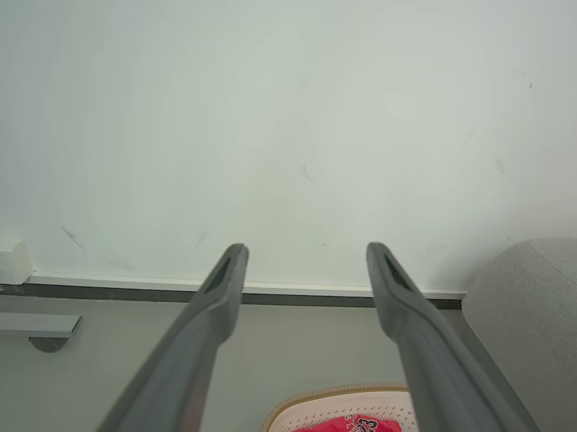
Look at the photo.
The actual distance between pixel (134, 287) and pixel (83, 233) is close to 164 mm.
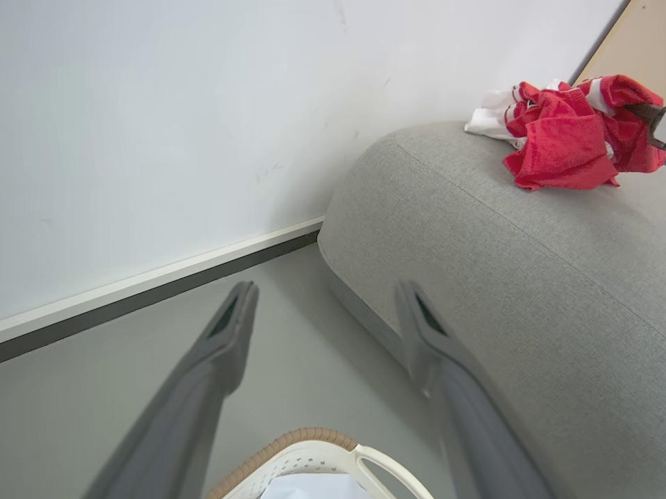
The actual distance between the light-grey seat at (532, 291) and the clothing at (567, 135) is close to 189 mm.
